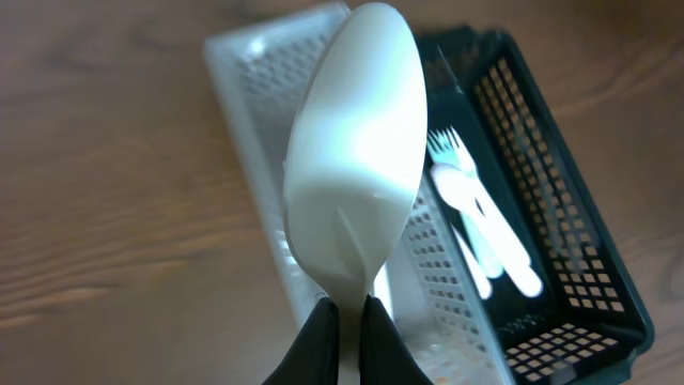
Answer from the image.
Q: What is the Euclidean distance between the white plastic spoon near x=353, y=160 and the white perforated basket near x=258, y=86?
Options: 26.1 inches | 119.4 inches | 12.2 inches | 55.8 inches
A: 12.2 inches
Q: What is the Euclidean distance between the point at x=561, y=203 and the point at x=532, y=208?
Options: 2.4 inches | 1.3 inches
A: 1.3 inches
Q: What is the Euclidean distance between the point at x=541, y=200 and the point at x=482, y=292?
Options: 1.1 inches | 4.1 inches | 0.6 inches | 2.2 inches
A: 4.1 inches
